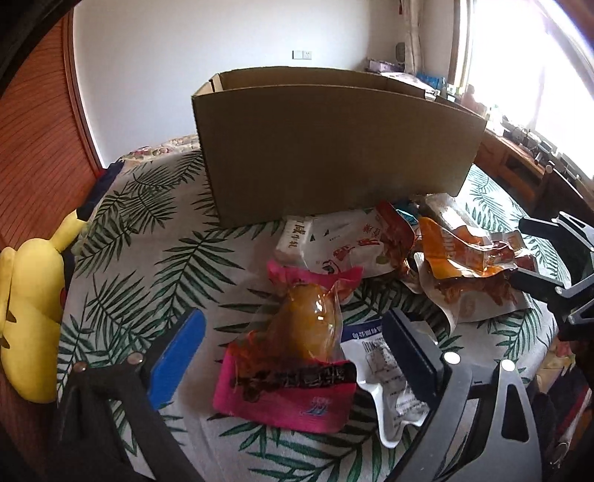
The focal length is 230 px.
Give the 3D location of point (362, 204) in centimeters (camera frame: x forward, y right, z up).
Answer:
(22.2, 6.7, 4.2)

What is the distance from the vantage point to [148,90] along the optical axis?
1.21 metres

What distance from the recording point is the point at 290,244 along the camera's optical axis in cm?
17.2

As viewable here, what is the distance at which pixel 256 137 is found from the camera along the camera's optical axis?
0.14 m

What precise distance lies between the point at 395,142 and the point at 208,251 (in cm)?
18.7

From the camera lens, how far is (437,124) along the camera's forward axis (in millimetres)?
159

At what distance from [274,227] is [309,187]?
0.05 metres

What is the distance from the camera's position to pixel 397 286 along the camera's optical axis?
165 millimetres

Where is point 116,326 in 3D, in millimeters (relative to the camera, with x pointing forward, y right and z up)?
(131, -142, -64)

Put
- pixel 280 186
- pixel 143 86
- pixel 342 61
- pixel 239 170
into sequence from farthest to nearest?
pixel 342 61 > pixel 143 86 > pixel 280 186 > pixel 239 170

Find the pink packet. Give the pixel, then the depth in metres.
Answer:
[288,382], 0.111 metres

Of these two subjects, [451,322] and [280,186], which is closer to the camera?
[451,322]

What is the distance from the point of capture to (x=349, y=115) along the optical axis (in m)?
0.14

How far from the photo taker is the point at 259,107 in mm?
126

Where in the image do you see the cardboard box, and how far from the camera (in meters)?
(334, 155), 0.169 meters

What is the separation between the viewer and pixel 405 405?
0.09 metres

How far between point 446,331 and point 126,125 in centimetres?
224.8

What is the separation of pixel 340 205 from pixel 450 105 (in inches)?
8.86

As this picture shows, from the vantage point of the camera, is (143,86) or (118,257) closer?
(118,257)
